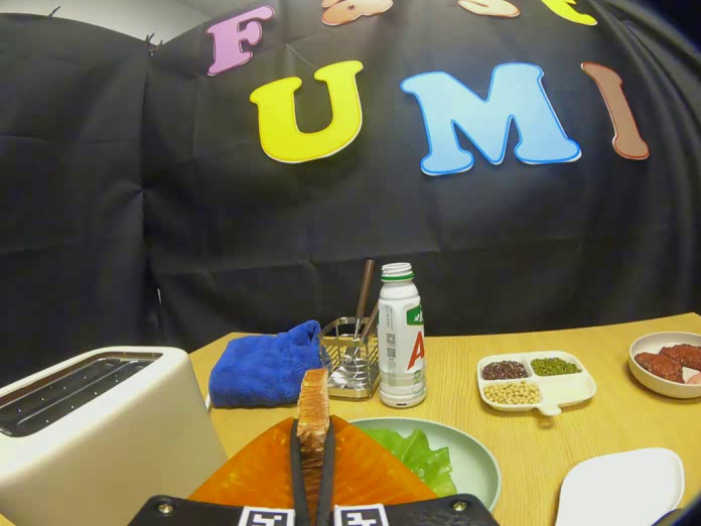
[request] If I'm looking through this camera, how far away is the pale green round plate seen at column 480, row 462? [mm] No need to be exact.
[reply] 223
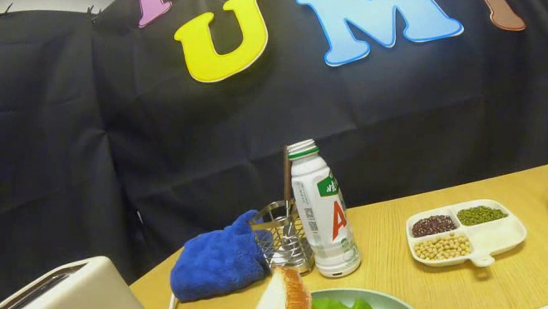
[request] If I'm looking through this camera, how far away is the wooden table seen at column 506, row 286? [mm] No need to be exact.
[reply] 164
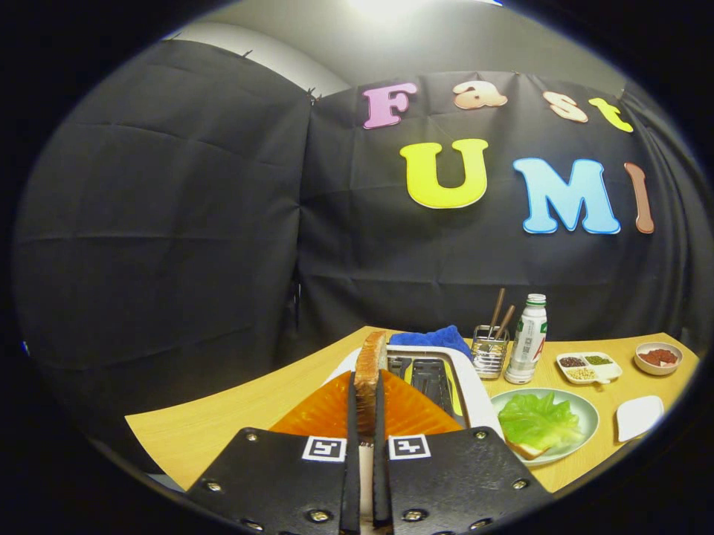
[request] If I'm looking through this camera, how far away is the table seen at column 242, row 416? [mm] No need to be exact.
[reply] 296
